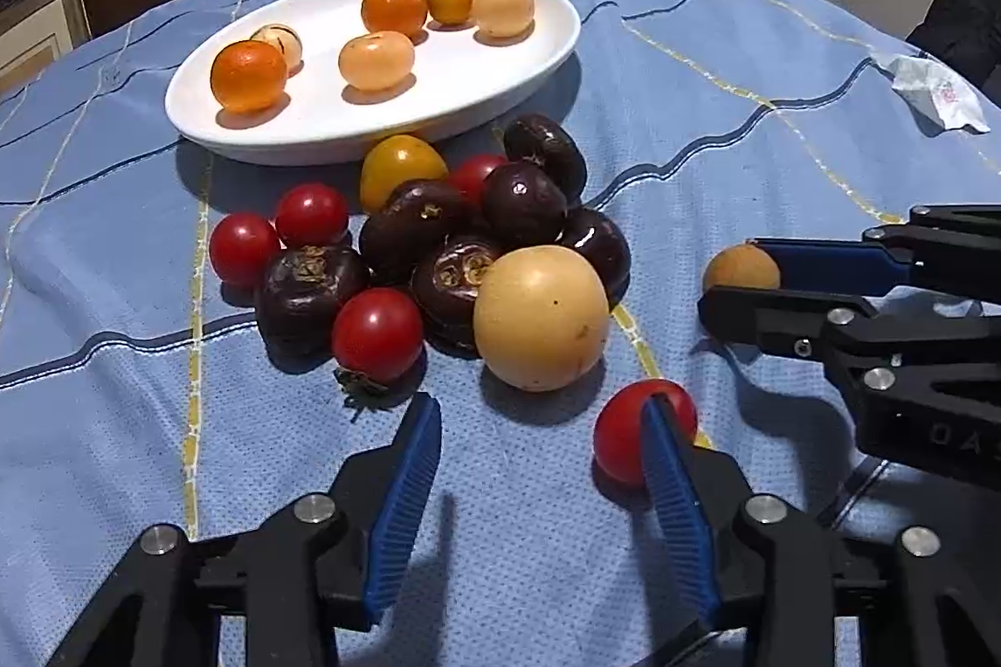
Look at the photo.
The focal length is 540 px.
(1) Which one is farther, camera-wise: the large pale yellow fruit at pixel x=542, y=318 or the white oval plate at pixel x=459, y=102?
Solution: white oval plate
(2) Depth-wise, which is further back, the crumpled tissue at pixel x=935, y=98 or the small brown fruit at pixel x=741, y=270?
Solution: crumpled tissue
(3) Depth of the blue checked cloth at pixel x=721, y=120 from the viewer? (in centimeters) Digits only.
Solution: 27.4
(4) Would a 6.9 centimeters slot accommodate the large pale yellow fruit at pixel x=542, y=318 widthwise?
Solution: Yes
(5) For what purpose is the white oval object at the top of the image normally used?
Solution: It is normally used for holding or serving food.
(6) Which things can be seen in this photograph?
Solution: The photograph shows red tomatoes, dark brown glossy objects, yellow and orange round items, a white oval dish, a blue patterned cloth, a crumpled white wrapper or tissue, and black grippers with blue pads.
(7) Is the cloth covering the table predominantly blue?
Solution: Yes, it is predominantly blue.
